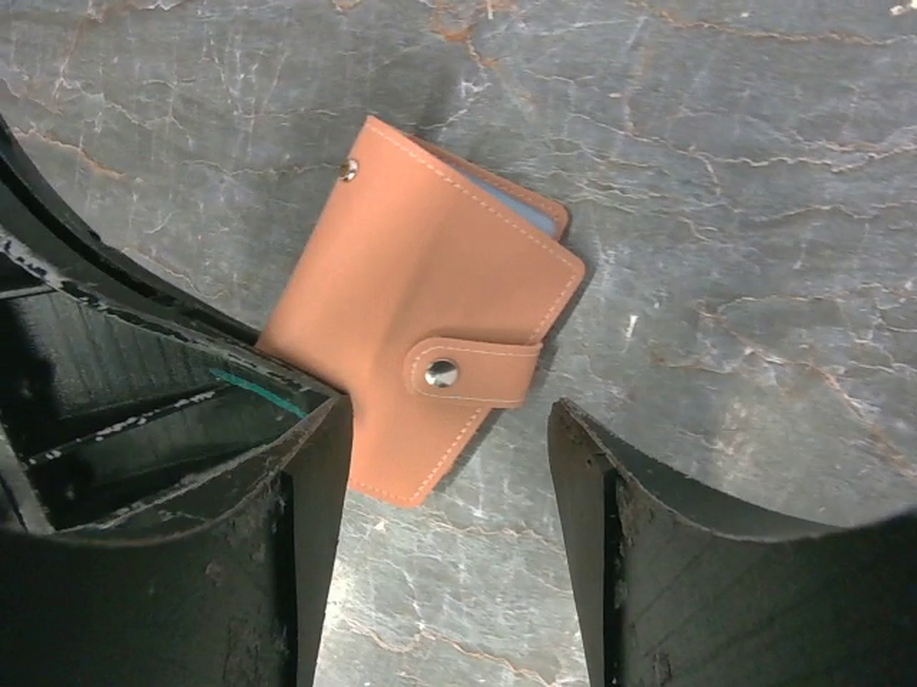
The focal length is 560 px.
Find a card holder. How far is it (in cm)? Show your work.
Pixel: (431, 282)
Edge pixels: (295, 268), (530, 381)
Size in pixels = √((530 - 295)² + (381 - 268)²) = 261 px
Actual size ≈ 8.0 cm
Distance = focal length · actual size / size in pixels = 560 · 8.0 / 261 = 17.2 cm
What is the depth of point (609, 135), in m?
0.18
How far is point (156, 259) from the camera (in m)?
0.25
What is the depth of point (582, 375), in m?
0.19
